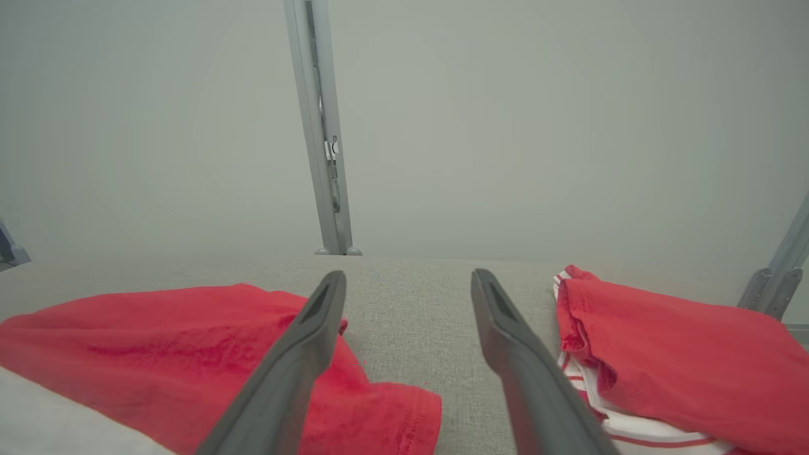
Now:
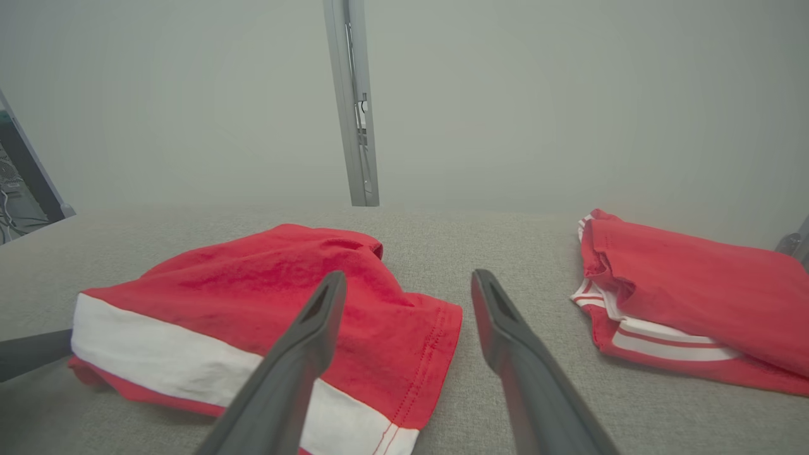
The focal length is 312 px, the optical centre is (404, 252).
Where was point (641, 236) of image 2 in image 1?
[619, 298]
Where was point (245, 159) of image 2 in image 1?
[210, 200]
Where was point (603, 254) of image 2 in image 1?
[580, 322]
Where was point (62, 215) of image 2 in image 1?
[12, 258]
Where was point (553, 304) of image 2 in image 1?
hidden
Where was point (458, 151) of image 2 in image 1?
[431, 193]
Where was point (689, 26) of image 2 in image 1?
[651, 73]
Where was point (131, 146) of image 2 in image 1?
[88, 186]
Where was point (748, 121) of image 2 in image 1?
[712, 161]
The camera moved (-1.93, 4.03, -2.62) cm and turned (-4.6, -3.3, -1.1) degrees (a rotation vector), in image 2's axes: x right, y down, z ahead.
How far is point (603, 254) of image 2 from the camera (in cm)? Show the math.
Same point in image 1: (580, 322)
Lens distortion: small
Without the rotation = (580, 322) rotated by (4.6, 3.3, 1.1) degrees = (600, 302)
Parallax in y = 302 - 254 = 48 px
Pixels from centre = 302 - 252 = 50 px
Depth = (focal length × move down - pixels from centre × move ahead) / parallax = (312 × 4.03 - 50 × (-2.62)) / 48 = (1257.36 - (-131)) / 48 = 1388.36 / 48 = 28.9 cm
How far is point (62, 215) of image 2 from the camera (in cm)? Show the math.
Same point in image 1: (12, 258)
Lens distortion: too large to triangulate
Estimated depth ≈ 95.9 cm
